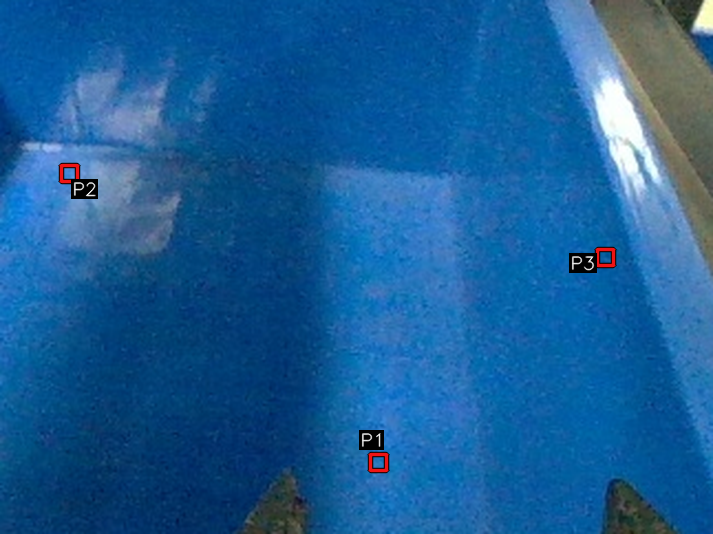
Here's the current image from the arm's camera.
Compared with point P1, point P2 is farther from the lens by 14.3 cm.
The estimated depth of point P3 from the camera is 24.5 cm.
